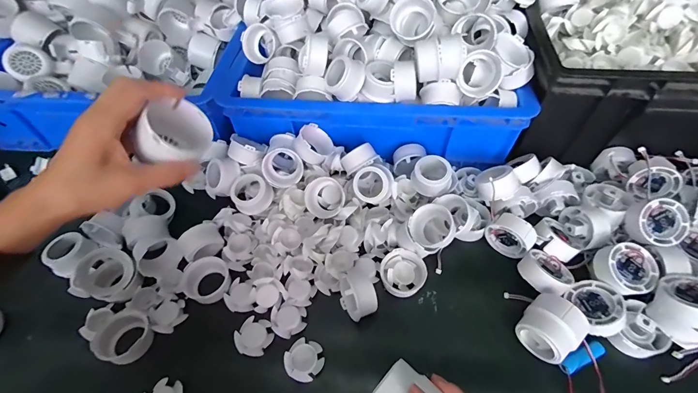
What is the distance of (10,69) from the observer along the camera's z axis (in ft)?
1.669

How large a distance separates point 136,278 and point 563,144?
0.586 metres

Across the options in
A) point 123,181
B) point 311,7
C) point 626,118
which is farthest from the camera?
point 311,7

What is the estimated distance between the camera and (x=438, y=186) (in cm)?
44.6

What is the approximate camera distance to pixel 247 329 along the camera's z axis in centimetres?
38.1

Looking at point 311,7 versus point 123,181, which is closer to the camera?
point 123,181

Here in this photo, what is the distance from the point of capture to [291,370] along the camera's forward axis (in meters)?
0.356

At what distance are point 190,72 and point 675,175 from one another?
743mm

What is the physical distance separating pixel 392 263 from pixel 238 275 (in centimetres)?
19.1

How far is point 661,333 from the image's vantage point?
35.8 centimetres

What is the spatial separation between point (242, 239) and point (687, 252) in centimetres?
51.5

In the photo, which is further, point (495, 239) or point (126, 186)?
point (495, 239)

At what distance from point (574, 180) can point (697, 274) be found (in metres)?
0.163

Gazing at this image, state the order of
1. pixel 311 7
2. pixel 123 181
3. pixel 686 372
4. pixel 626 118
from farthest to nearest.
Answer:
pixel 311 7
pixel 626 118
pixel 686 372
pixel 123 181

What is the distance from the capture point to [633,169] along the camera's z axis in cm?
43.8

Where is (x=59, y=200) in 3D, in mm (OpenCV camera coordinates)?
(-221, 3, 260)

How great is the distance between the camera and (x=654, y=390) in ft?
1.134

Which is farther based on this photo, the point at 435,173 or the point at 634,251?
the point at 435,173

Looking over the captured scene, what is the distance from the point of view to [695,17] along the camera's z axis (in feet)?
1.346

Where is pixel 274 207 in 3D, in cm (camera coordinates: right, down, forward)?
(-10.4, 1.5, 47.5)

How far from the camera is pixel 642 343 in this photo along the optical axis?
357 millimetres

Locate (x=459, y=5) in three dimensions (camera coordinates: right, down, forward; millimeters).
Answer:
(148, -255, 455)

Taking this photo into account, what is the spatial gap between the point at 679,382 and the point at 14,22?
38.38 inches
